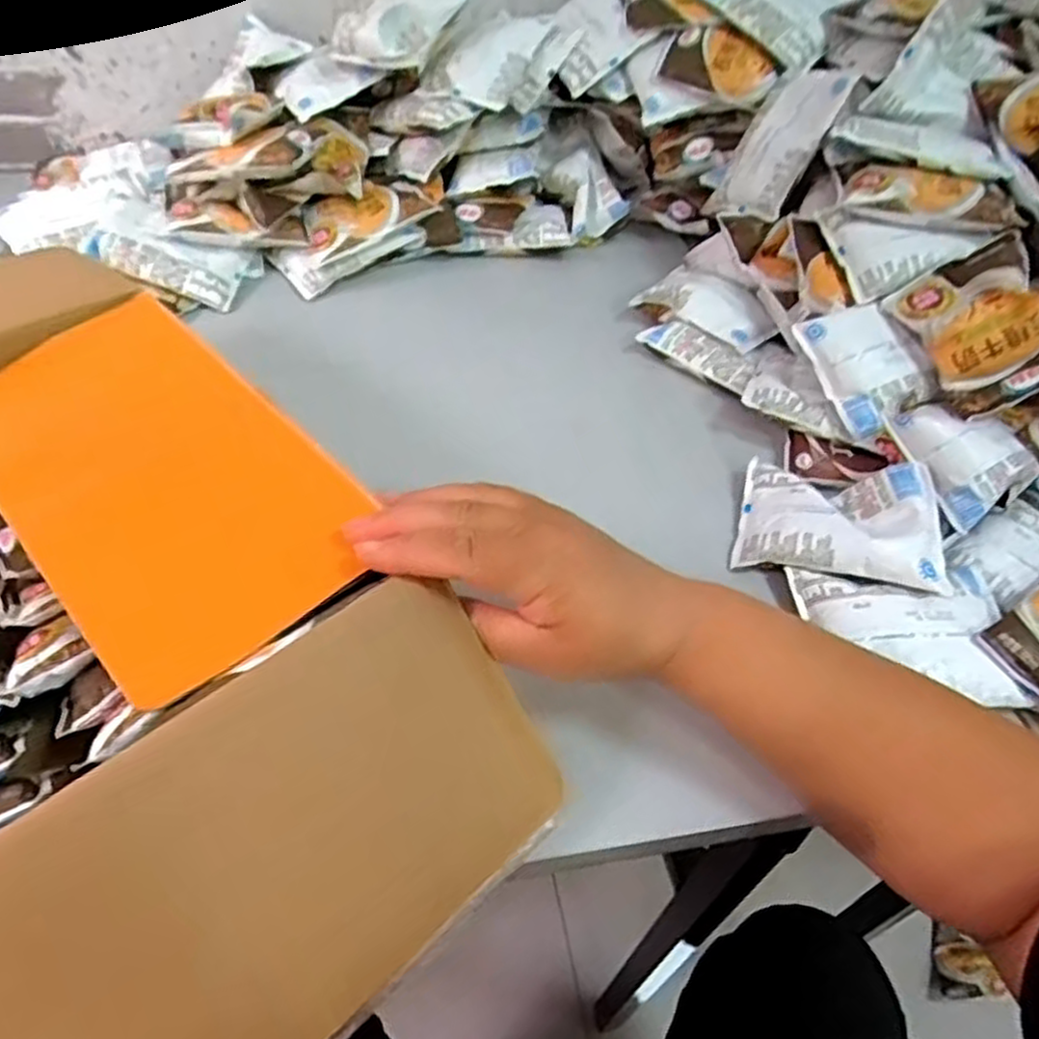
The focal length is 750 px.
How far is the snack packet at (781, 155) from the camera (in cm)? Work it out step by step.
Opposite edges: (827, 70), (734, 218)
Real size ≈ 15.1 cm
Size in pixels = √((827 − 734)² + (218 − 70)²) = 175 px
Depth = focal length × real size / size in pixels = 750 × 15.1 / 175 = 64.7 cm
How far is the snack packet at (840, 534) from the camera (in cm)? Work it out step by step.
Opposite edges: (739, 509), (942, 532)
Real size ≈ 13.4 cm
Size in pixels = √((942 − 739)² + (532 − 509)²) = 204 px
Depth = focal length × real size / size in pixels = 750 × 13.4 / 204 = 49.3 cm
